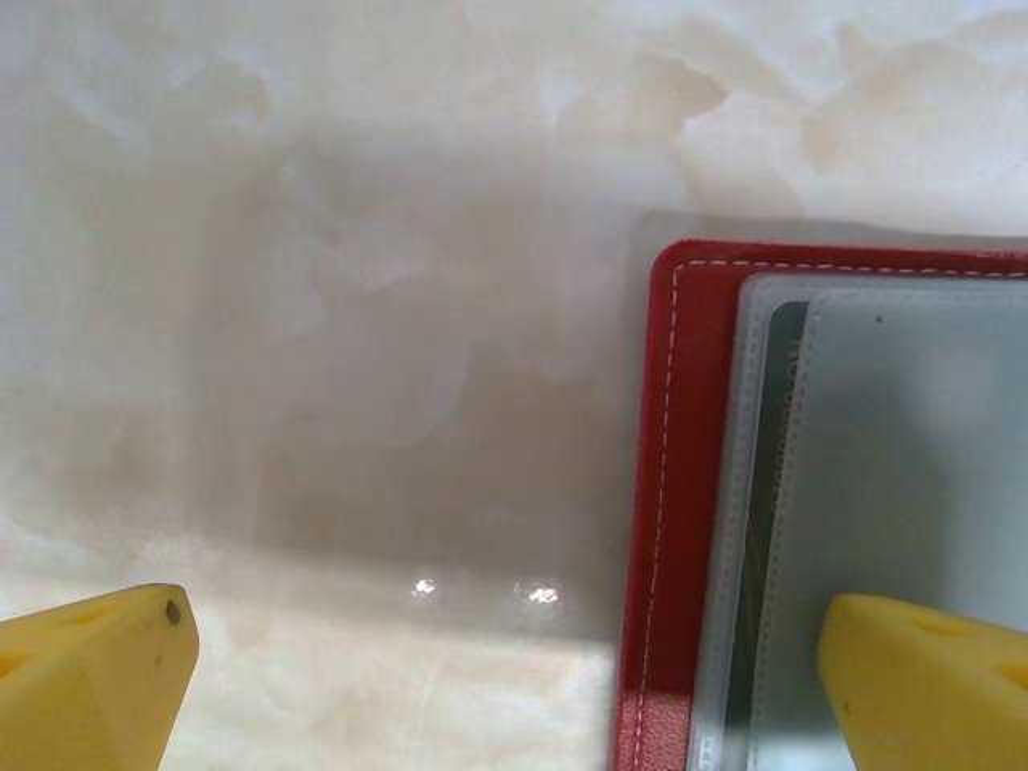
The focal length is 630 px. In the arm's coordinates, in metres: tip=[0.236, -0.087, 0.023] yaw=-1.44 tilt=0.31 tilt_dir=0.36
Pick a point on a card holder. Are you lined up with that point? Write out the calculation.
Card holder: pixel (905, 490)
Where the gripper would land: (514, 579)
Offset right in the picture ≈ 0.055 m
Offset up in the picture ≈ 0.021 m
Picture right, in the arm's axes = (cos(yaw), sin(yaw)) = (cos(-1.44), sin(-1.44)) = (0.130, -0.991)
Picture up, in the arm's axes = (-sin(yaw), cos(yaw)) = (0.991, 0.130)
Move = offset right × picture right + offset up × picture up = 0.055 × (0.130, -0.991) + 0.021 × (0.991, 0.130) = (0.028, -0.052) m
Goal = tip + move = (0.236, -0.087) + (0.028, -0.052) = (0.264, -0.139) m
Length of the move = √(0.028² + (-0.052)²) = 0.059 m
Lined up (within 0.02 m)? 0.059 ≥ 0.02, so no
